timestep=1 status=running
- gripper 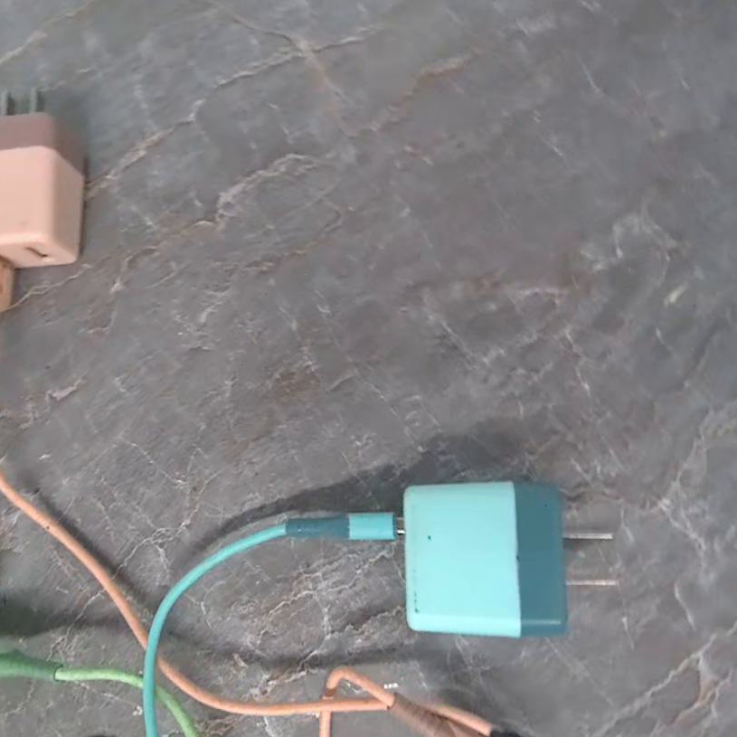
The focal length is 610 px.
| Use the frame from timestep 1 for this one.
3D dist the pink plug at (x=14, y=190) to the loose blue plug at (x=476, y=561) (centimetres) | 19.7 |
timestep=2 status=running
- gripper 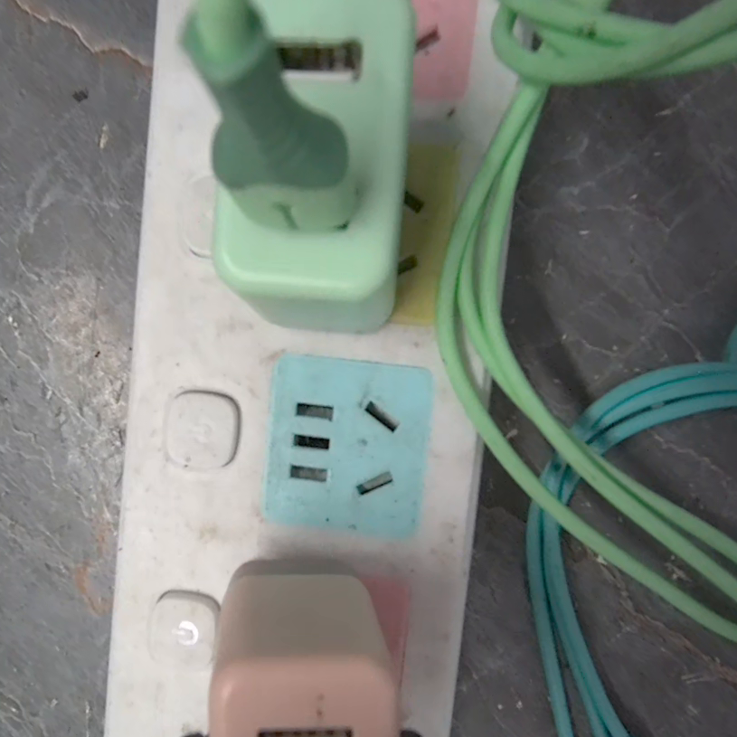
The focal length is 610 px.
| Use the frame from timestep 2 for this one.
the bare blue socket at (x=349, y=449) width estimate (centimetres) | 3.4 |
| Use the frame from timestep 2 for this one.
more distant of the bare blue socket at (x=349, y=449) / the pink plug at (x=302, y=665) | bare blue socket |
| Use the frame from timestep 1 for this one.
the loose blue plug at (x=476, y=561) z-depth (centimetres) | 17.5 |
